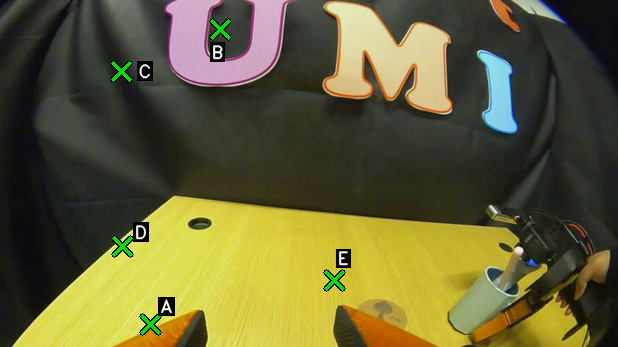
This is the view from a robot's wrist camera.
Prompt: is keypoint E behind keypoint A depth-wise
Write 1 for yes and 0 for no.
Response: 1

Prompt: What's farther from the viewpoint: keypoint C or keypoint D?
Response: Keypoint C is the more distant one.

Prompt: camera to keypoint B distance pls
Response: Keypoint B sits about 44.6 centimeters away.

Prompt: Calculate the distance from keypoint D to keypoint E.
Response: Approximately 41.6 centimeters.

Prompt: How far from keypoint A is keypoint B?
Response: Around 63.8 centimeters.

